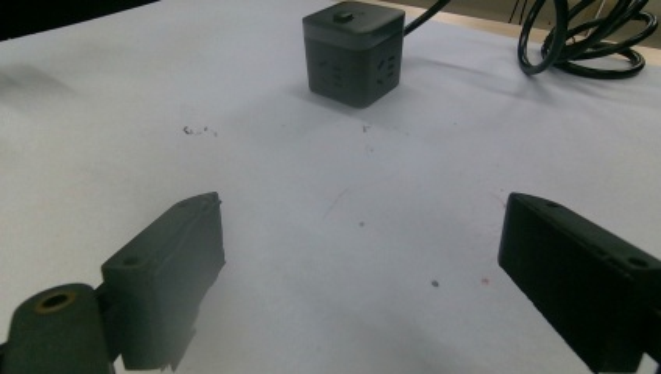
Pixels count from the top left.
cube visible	yes
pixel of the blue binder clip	can't see any blue binder clip
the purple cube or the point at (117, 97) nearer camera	no purple cube in this image
